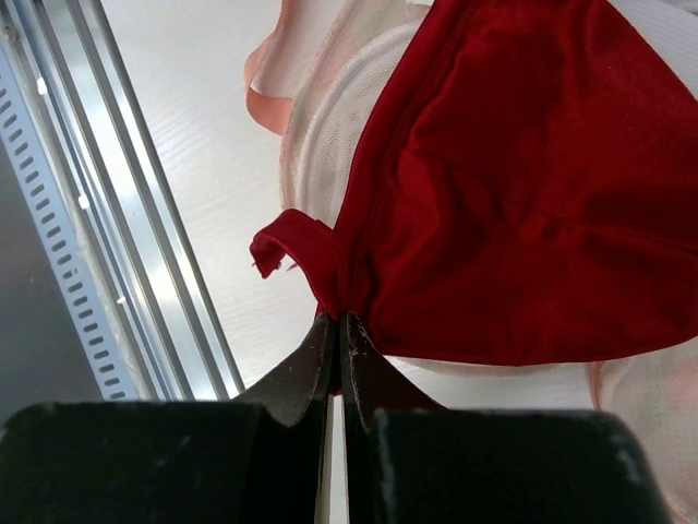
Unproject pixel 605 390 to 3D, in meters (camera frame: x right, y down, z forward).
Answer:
(0.115, 0.056, 0.189)

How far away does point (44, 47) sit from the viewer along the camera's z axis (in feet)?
0.964

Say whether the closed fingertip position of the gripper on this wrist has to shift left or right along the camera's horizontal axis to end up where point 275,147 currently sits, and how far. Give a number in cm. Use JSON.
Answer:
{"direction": "left", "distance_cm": 3.8}

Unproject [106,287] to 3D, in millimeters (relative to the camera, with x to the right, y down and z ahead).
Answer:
(-176, 16, 307)

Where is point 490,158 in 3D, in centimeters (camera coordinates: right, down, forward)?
(5.8, -4.4, 17.5)

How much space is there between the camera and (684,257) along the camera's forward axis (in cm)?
15.5

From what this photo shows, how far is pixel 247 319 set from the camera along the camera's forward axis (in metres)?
0.267

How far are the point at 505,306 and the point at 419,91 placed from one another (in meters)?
0.096

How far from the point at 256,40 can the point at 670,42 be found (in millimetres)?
189

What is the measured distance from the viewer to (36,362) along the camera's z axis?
0.354 m

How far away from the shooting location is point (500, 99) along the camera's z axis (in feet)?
0.554

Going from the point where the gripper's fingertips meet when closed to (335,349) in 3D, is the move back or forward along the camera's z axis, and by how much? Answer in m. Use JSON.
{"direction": "back", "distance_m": 0.038}

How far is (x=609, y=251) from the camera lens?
16.6cm

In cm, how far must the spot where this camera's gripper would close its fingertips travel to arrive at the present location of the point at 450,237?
6.0

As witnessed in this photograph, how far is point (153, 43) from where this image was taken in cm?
26.0

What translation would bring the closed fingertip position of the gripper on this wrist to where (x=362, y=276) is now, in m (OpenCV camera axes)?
(0.009, -0.016, 0.028)

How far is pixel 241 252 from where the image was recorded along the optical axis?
0.853 ft

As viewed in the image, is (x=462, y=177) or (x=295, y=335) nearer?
(x=462, y=177)

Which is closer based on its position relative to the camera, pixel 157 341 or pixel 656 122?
pixel 656 122

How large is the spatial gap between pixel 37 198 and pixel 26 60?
0.317 feet

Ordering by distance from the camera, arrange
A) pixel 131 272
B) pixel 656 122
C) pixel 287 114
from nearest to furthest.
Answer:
pixel 656 122 < pixel 287 114 < pixel 131 272

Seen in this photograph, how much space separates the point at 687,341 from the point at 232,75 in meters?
0.254

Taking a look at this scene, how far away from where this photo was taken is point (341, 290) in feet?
0.485

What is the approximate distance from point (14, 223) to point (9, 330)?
0.314ft

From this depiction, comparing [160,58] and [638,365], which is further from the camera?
[160,58]

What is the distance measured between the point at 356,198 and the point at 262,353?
0.133 meters

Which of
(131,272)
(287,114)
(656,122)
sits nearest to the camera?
(656,122)
